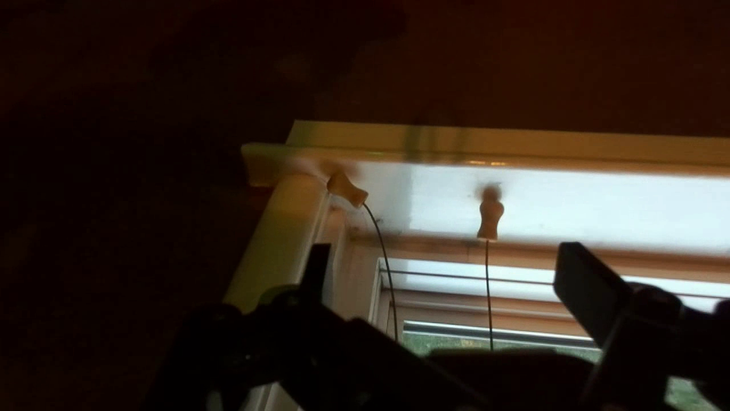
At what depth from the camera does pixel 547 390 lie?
85 millimetres

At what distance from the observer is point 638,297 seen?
11.8cm

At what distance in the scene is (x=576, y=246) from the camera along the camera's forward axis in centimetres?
15.3

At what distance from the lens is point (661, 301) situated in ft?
0.373

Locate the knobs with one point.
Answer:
[491, 215]

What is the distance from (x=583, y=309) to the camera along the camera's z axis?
0.463ft

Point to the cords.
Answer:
[489,308]
